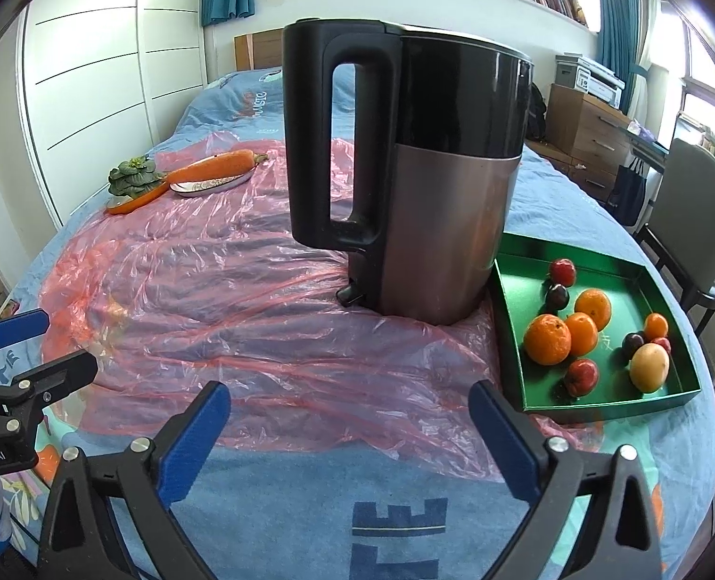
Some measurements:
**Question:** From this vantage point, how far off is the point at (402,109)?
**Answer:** 14.8 cm.

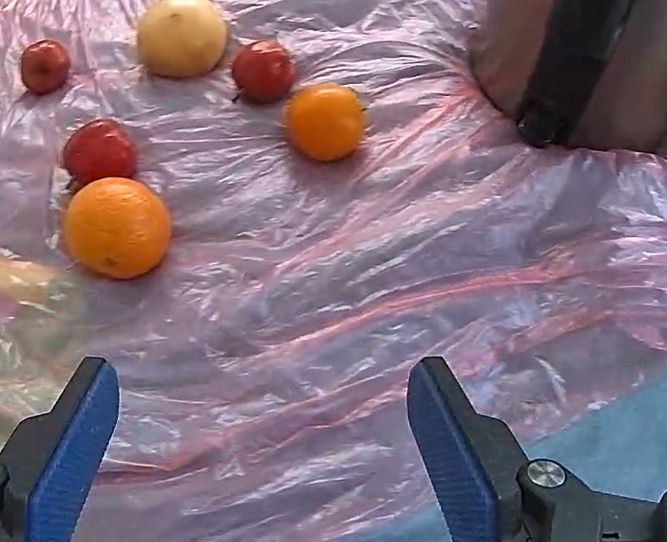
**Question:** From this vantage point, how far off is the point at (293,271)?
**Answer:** 21.9 cm.

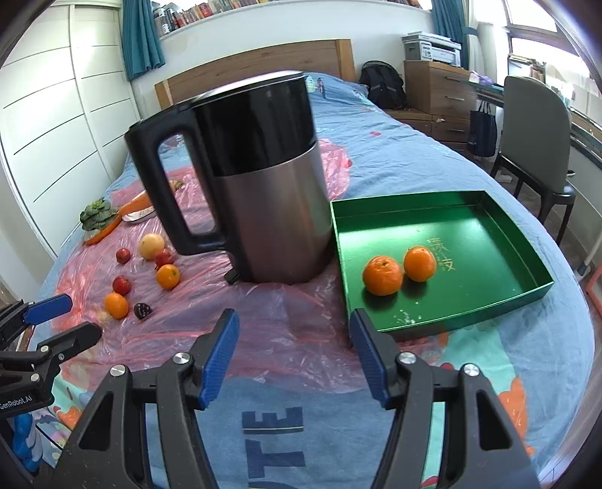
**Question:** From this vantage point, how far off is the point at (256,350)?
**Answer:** 22.4 cm.

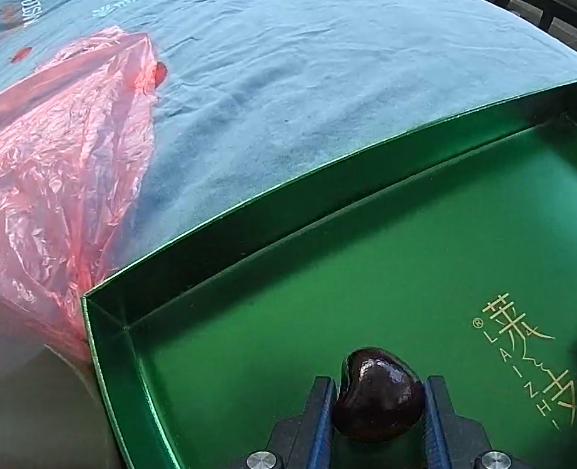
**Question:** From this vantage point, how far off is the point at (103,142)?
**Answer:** 21.3 cm.

